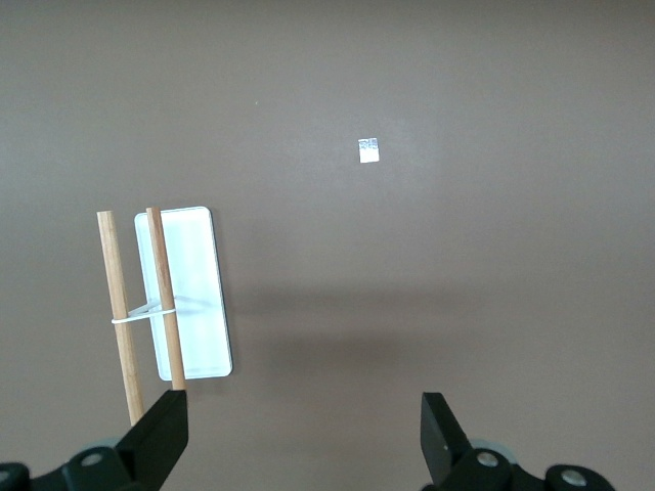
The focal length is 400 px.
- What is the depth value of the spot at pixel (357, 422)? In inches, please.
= 22
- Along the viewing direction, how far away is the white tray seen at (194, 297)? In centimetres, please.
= 55
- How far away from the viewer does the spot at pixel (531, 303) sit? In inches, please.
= 21
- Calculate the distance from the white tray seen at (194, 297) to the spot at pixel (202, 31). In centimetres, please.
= 35
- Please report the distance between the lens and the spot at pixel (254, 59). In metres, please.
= 0.51
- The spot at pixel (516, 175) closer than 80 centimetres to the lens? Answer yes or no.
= yes
